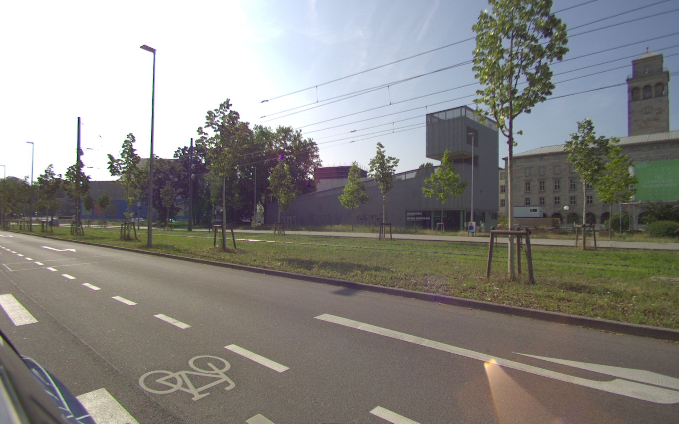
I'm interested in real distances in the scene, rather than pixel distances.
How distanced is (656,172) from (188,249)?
158 feet

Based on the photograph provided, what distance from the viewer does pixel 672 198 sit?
37.8 meters

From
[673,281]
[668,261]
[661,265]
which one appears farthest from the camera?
[668,261]

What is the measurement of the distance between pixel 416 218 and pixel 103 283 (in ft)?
120

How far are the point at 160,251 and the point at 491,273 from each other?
1204cm

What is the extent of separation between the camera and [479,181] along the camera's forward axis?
3987cm

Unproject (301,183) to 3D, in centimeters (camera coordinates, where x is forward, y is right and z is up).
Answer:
(7373, -688, 552)

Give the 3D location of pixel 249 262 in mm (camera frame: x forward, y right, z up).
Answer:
(10149, -2449, -1448)

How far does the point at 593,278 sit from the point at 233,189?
56.1 metres

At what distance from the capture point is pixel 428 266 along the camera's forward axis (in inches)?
347

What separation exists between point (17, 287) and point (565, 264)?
1318cm

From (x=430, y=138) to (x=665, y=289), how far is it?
36.4 metres

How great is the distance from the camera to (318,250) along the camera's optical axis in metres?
13.8

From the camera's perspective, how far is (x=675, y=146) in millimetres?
77835

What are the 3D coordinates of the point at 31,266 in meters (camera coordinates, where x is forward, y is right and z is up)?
(10.80, -9.27, -1.67)

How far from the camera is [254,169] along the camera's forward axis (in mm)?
60488

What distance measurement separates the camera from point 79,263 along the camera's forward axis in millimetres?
11485

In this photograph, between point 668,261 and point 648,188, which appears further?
point 648,188

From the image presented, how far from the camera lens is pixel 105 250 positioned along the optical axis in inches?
633

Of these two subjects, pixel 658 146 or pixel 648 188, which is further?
pixel 658 146

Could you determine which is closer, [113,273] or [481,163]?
[113,273]

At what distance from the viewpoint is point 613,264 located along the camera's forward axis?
950cm

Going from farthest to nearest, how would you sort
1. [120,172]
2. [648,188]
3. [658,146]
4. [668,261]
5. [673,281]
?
[658,146]
[648,188]
[120,172]
[668,261]
[673,281]
